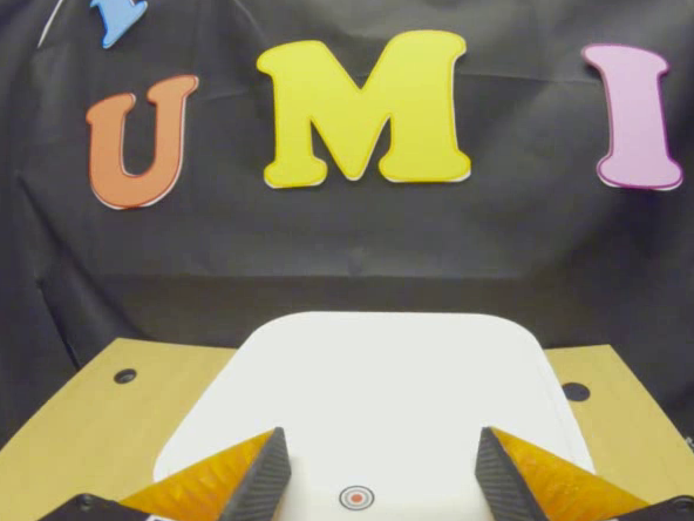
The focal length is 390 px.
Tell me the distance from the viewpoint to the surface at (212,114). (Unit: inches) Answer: 24.4 in or so.
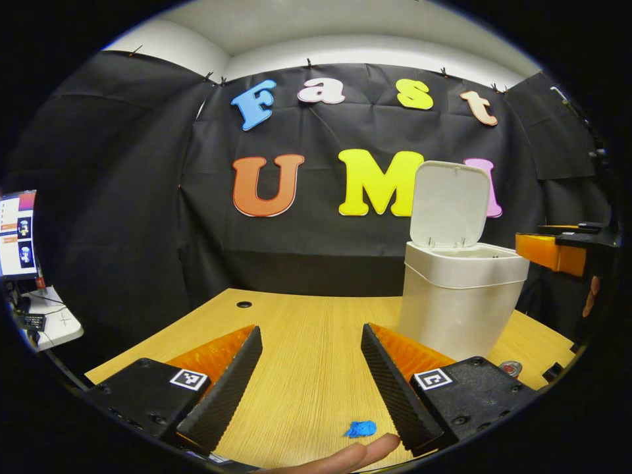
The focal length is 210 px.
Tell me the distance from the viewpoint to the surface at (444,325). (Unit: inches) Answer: 8.7 in or so.
